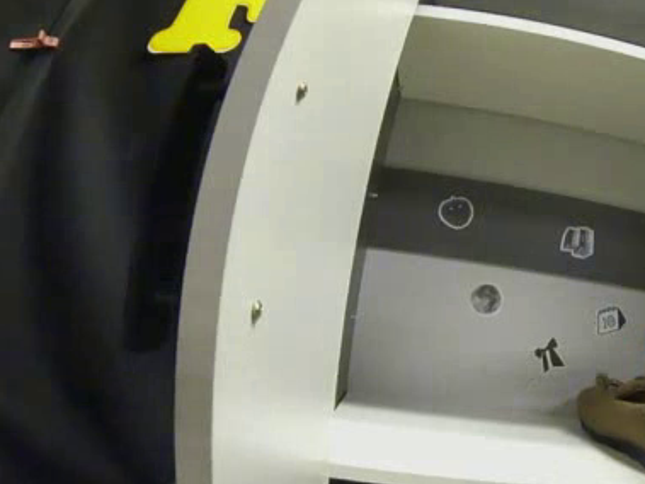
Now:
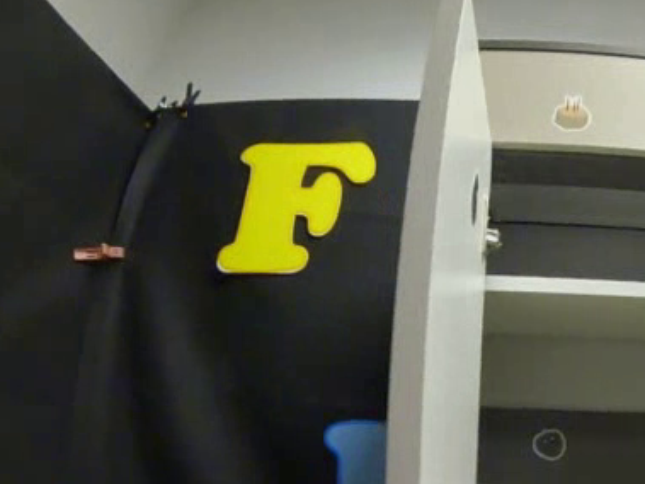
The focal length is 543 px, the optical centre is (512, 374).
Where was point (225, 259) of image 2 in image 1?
[156, 42]
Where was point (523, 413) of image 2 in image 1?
[433, 178]
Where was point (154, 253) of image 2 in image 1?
[88, 40]
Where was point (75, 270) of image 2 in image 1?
[8, 56]
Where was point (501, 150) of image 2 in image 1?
out of view
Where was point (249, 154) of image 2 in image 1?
out of view
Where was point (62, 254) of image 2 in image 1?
out of view
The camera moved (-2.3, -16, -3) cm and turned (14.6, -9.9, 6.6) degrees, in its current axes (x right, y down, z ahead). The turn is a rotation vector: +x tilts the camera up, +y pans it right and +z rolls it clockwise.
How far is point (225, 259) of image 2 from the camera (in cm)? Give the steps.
Match in image 1: (156, 42)
Lens distortion: too large to triangulate
Depth ≈ 89.2 cm
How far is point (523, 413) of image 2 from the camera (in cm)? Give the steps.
Match in image 1: (433, 178)
Lens distortion: too large to triangulate
Depth ≈ 77.1 cm
